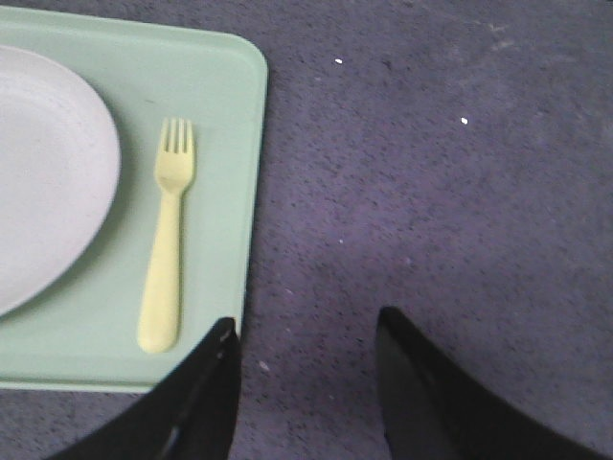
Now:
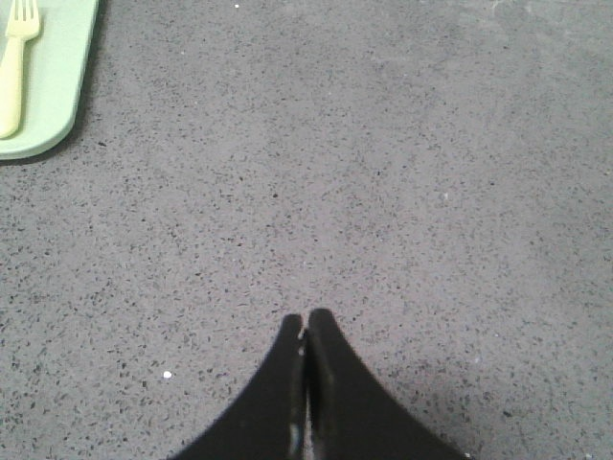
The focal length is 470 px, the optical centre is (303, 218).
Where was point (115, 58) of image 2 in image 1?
[277, 227]
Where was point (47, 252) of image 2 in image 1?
out of view
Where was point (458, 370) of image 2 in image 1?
out of view
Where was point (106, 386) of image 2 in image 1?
out of view
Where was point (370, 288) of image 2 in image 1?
out of view
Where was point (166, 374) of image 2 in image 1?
out of view
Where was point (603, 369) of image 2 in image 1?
out of view
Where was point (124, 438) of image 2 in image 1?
out of view
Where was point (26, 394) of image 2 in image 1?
out of view
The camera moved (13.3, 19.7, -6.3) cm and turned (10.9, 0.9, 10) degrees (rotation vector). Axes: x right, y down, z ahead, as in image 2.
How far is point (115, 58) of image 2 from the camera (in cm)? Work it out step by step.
Same point in image 1: (277, 227)
Lens distortion: small
With the camera's turn undone = (277, 227) rotated by (-10.9, -0.9, -10) degrees = (279, 323)
Disparity in y = 323 − 58 = 265 px
Pixels from centre = 323 − 218 = 105 px
Depth = (focal length × move down − pixels from centre × move ahead) / disparity = (470 × 19.7 − 105 × (-6.3)) / 265 = (9259 − (-661.5)) / 265 = 9920.5 / 265 = 37.4 cm
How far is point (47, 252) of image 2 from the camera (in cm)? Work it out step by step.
Same point in image 1: out of view, so can't triangulate
Depth ≈ 27.2 cm
